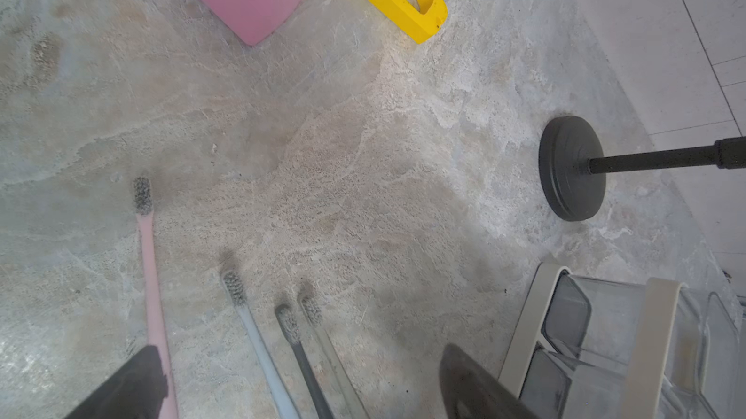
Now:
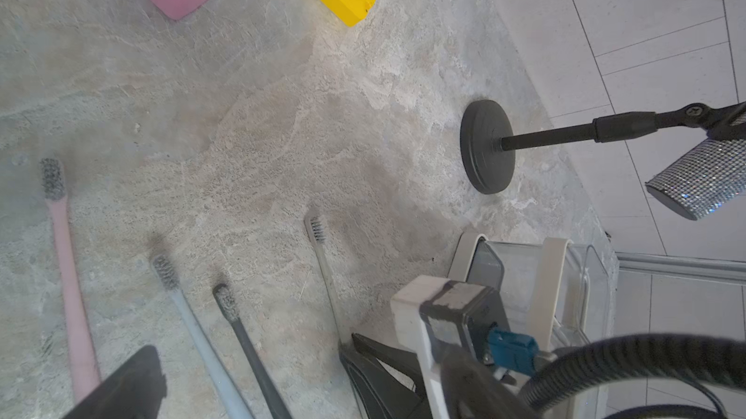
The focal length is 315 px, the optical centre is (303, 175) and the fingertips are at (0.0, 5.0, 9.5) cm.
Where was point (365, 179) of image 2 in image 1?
[432, 201]
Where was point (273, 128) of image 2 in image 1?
[339, 148]
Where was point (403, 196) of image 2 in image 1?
[472, 220]
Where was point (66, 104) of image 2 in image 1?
[155, 127]
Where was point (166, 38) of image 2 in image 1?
[242, 63]
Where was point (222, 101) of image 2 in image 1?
[291, 122]
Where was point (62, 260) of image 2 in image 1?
[146, 271]
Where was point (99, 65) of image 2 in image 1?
[184, 91]
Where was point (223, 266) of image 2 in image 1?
[287, 285]
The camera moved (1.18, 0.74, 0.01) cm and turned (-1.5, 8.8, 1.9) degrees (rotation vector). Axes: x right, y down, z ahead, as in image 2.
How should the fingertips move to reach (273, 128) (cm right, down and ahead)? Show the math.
Same point in image 1: (339, 148)
Lens distortion: small
With the camera's turn undone = (339, 148) rotated by (1.5, -8.8, -1.9) degrees = (289, 139)
Parallax in x = 289 - 273 = 16 px
Pixels from centre = 289 - 303 = -14 px
Depth = (focal length * move right - pixels from centre * move ahead) / parallax = (315 * 1.18 - (-14) * 0.01) / 16 = (371.7 - (-0.14)) / 16 = 371.84 / 16 = 23.2 cm
Right of the camera ~ -2.2 cm
Down from the camera ~ -3.3 cm
Offset = (right, down, depth) - fingertips = (-2.2, -3.3, 23.2) - (0.0, 5.0, 9.5) = (-2.2, -8.3, 13.7) cm
Would the fingertips close on that exact spot? no
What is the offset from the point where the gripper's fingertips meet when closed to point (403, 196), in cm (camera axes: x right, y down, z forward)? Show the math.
Same point in image 1: (472, 220)
Lens distortion: small
With the camera's turn undone = (472, 220) rotated by (1.5, -8.8, -1.9) degrees = (415, 204)
Parallax in x = 415 - 403 = 12 px
Pixels from centre = 415 - 303 = 112 px
Depth = (focal length * move right - pixels from centre * move ahead) / parallax = (315 * 1.18 - 112 * 0.01) / 12 = (371.7 - 1.12) / 12 = 370.58 / 12 = 30.9 cm
Right of the camera ~ 9.8 cm
Down from the camera ~ 1.9 cm
Offset = (right, down, depth) - fingertips = (9.8, 1.9, 30.9) - (0.0, 5.0, 9.5) = (9.8, -3.1, 21.4) cm
Would the fingertips close on that exact spot? no
